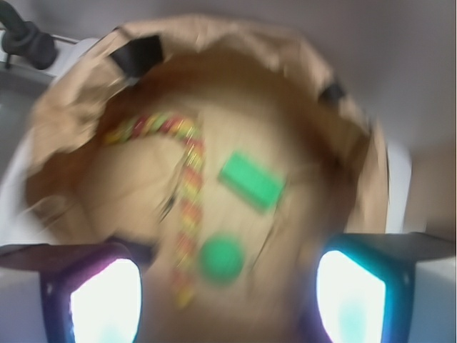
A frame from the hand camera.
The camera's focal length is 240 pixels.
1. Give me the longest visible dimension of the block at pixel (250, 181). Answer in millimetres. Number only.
63
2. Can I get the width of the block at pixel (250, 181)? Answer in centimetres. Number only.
3.6
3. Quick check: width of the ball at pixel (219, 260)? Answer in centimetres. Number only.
4.4
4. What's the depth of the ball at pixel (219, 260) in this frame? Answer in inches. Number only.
8.6
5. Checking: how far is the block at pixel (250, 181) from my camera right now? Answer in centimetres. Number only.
23.3
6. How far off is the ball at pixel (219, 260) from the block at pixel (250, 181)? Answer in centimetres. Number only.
8.0
